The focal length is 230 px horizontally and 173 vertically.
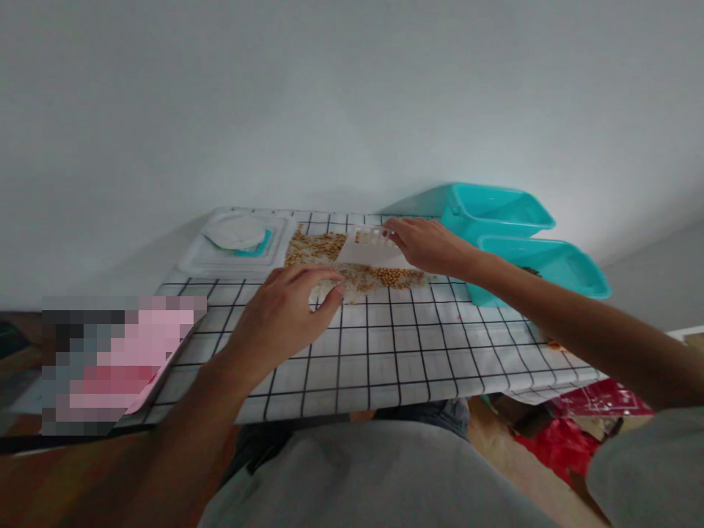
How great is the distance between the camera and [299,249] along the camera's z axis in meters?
0.424

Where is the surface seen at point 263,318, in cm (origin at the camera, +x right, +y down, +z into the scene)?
(-7.5, 6.4, 22.2)

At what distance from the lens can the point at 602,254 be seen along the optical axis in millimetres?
631

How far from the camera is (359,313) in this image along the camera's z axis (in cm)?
36.0

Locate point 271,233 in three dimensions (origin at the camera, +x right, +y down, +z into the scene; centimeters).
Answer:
(-14.4, -7.5, 46.6)

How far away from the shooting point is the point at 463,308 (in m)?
0.360

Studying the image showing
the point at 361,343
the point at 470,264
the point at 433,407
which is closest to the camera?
the point at 470,264

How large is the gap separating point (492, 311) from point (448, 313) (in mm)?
79

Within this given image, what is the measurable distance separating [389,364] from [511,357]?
0.598ft

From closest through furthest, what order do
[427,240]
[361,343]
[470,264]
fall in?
[470,264]
[427,240]
[361,343]

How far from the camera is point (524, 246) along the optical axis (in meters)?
0.386

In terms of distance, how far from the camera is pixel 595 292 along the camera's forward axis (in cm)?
28.7

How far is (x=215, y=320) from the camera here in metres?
0.353

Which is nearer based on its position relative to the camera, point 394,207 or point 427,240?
point 427,240

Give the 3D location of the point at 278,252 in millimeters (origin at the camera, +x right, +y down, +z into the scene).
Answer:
(-121, -27, 428)

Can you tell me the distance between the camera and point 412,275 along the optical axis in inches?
15.57

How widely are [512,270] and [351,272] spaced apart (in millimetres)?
243

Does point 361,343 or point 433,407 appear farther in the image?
point 433,407

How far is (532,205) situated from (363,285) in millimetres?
390

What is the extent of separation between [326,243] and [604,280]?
1.478 feet

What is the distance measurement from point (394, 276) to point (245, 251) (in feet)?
0.835

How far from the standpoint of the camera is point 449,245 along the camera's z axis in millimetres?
242

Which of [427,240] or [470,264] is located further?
[427,240]
